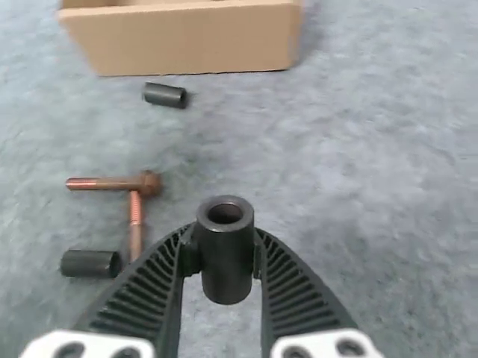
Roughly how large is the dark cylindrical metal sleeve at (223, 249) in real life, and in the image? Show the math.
Actual size ~ 4.0 cm
Opposite edges: (223, 195), (223, 303)
Apparent size = 303 - 195 = 108 px
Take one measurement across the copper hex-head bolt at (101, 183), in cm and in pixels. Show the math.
Actual size ~ 7.3 cm
Opposite edges: (66, 183), (161, 183)
Apparent size = 161 - 66 = 95 px
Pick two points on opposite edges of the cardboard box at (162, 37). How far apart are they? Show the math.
Actual size ~ 18.5 cm
Opposite edges: (72, 37), (298, 37)
Apparent size = 298 - 72 = 226 px
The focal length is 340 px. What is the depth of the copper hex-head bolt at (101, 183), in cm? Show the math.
Depth = focal length * actual size / apparent size = 340 * 7.3 / 95 = 26.1 cm
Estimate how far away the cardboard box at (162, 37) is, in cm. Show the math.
Depth = focal length * actual size / apparent size = 340 * 18.5 / 226 = 27.8 cm
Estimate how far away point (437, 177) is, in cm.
24.9
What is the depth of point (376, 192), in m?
0.25
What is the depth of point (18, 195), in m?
0.27
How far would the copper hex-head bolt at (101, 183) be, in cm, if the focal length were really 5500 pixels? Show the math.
Depth = focal length * actual size / apparent size = 5500 * 7.3 / 95 = 422.6 cm
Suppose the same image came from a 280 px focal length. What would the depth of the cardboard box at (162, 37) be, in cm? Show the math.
Depth = focal length * actual size / apparent size = 280 * 18.5 / 226 = 22.9 cm
